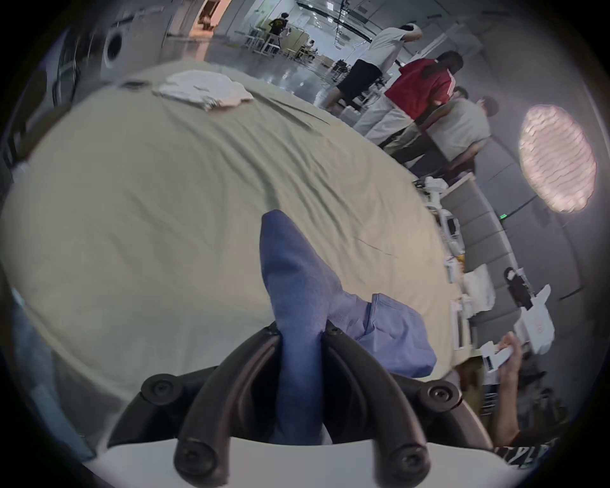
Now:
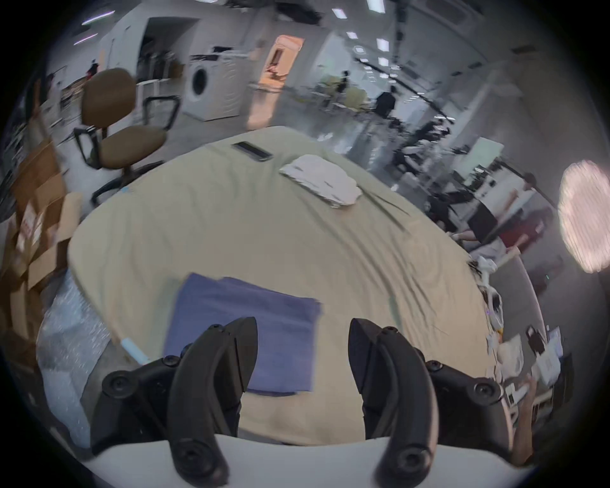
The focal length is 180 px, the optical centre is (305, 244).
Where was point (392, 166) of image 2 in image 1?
[332, 103]
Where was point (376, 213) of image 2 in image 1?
[272, 114]
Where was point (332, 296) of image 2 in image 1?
[162, 192]
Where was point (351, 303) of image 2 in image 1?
[191, 199]
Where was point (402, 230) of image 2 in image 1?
[308, 130]
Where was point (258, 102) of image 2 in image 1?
[188, 54]
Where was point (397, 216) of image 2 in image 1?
[306, 121]
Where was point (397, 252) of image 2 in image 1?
[294, 148]
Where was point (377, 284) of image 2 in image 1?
[244, 177]
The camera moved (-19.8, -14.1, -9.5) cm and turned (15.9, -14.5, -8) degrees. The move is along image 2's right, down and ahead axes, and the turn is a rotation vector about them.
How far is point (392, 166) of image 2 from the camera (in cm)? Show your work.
Match in image 1: (332, 103)
Lens distortion: too large to triangulate
Depth by eye ≈ 321.6 cm
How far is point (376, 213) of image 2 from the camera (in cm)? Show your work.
Match in image 1: (272, 114)
Lens distortion: too large to triangulate
Depth by eye ≈ 64.7 cm
